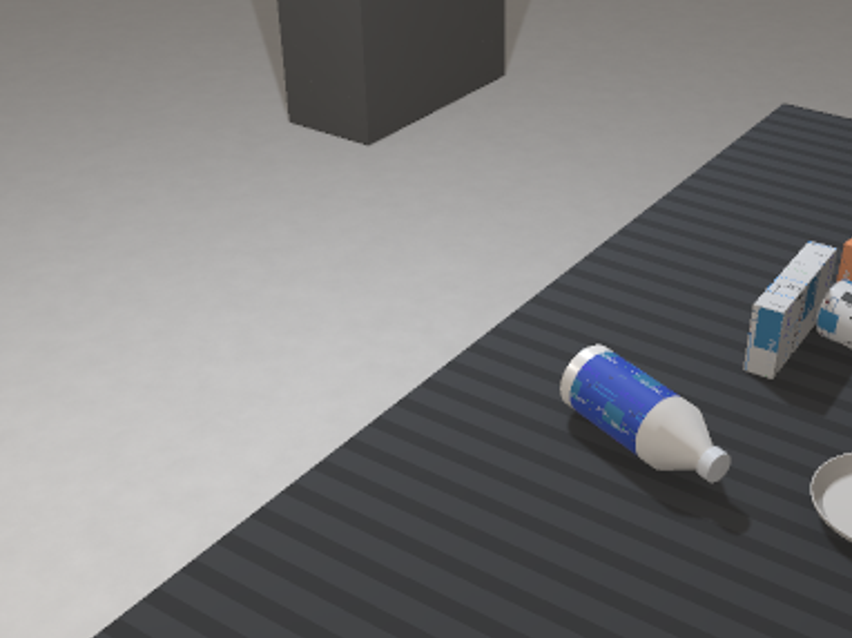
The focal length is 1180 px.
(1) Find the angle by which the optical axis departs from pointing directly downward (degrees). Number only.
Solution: 59
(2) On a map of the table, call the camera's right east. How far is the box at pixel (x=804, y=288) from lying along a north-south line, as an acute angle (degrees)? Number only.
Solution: 36
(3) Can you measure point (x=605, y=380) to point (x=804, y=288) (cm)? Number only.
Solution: 26.2
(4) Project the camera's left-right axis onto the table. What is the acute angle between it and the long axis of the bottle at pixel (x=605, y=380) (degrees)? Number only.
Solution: 56
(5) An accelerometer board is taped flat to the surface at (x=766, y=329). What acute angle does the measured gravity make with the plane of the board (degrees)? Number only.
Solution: 0
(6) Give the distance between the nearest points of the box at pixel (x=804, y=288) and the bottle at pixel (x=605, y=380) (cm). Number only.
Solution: 14.1
